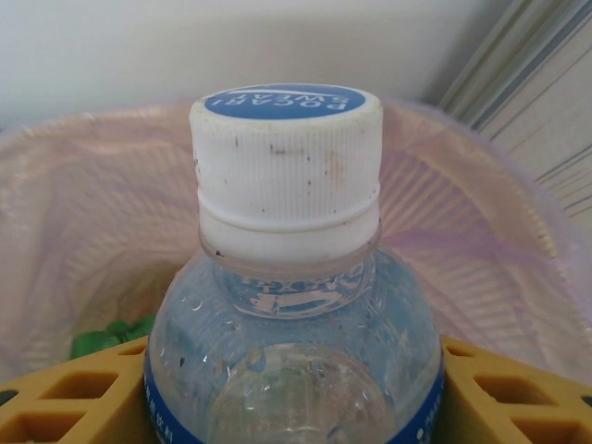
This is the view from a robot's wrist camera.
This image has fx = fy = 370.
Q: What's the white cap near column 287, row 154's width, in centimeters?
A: Best guess: 3.2 centimeters.
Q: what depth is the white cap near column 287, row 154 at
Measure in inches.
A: About 2.1 inches from the camera.
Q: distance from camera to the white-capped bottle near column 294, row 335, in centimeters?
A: Close to 6.5 centimeters.
